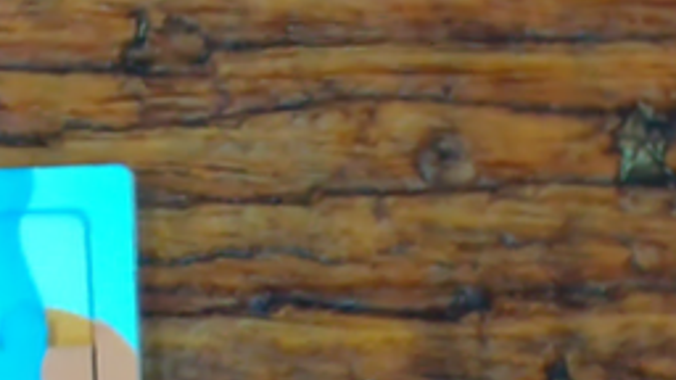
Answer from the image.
- Along the viewing direction, how far away is the spot at (117, 130)? (Unit: centimeters) Just the number.
= 36.1
- distance from the spot at (400, 296) to the spot at (3, 212)? (Unit: centimeters) Just the number.
= 12.1
- If you measured straight from the spot at (407, 275) to the spot at (495, 159) with a ruler, what would you get? (Unit: centimeters) Just the number.
= 4.4
- Along the viewing direction, how far away is the spot at (463, 233)? (Unit: centimeters) Just the number.
= 35.7
- Quick one: depth of the spot at (3, 212)? (Unit: centimeters) Just the number.
= 35.7
- Quick check: how far is the spot at (624, 365) from the spot at (117, 130)? (Unit: centimeters) Just the number.
= 16.8
- Tell me how far into the scene the spot at (407, 275) sits, measured from the camera. (Unit: centimeters) Just the number.
= 35.7
- What's the range from the camera to the spot at (400, 296)? (Unit: centimeters) Just the number.
= 35.7
